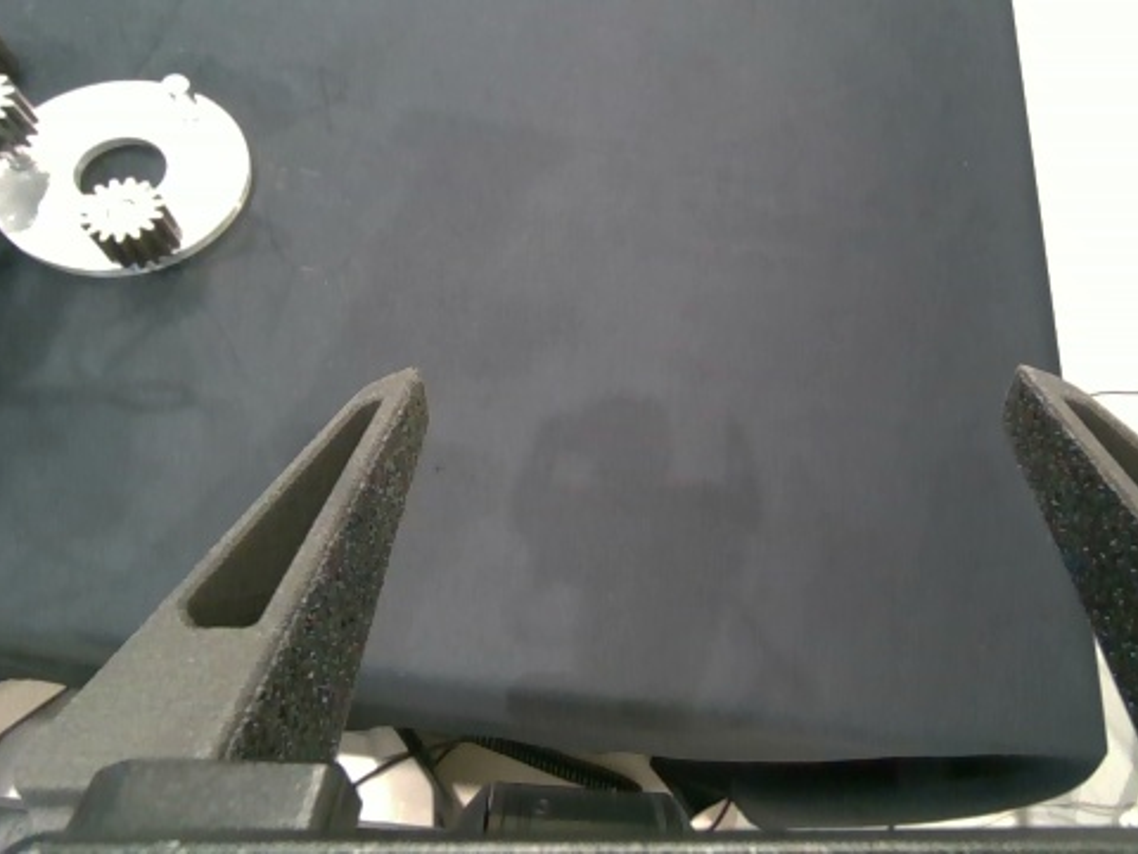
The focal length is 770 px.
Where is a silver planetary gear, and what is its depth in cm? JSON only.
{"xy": [131, 228], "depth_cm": 39.9}
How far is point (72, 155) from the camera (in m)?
0.44
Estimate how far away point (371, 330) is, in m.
0.43
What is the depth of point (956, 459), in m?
0.45
